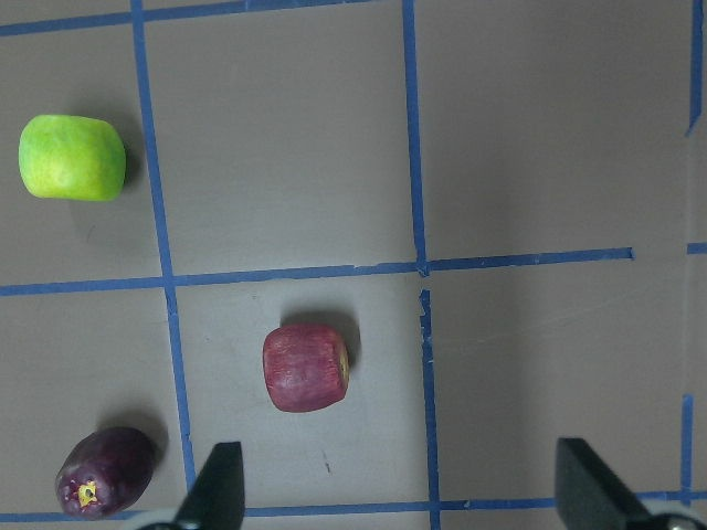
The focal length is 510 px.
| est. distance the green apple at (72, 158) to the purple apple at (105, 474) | 0.268 m |
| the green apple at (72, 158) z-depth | 0.410 m |
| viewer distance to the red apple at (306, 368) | 0.423 m |
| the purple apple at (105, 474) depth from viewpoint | 0.440 m |
